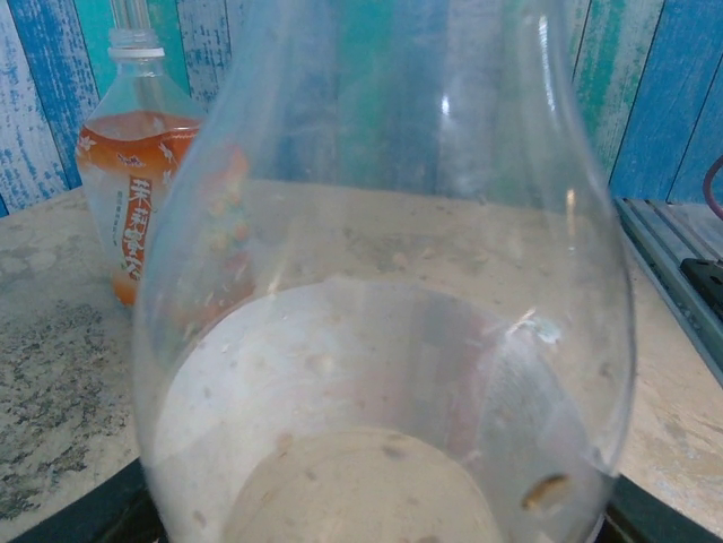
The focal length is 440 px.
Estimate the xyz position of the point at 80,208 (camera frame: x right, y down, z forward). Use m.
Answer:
(-0.347, -0.078, 0.536)

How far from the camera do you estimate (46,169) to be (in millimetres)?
572

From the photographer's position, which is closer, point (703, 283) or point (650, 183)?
point (703, 283)

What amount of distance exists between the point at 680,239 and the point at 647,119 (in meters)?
0.173

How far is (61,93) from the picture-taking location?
0.581 metres

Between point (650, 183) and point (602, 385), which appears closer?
point (602, 385)

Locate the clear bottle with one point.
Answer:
(384,339)

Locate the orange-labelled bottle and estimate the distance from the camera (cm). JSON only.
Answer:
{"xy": [137, 180], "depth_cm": 28.3}

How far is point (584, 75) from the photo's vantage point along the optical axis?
1.843 feet

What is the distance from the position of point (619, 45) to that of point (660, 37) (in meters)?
0.043

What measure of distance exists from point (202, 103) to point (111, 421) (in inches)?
23.32

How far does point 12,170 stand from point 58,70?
14.9cm

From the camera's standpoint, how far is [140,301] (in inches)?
12.39

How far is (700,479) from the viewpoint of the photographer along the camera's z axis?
0.775 feet

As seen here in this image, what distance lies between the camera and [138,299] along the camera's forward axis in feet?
1.039

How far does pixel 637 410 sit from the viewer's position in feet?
0.911

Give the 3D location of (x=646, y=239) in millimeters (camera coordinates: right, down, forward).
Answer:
(330, -38, 509)

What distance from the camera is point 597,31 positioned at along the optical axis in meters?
0.535

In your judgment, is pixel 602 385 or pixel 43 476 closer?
pixel 43 476
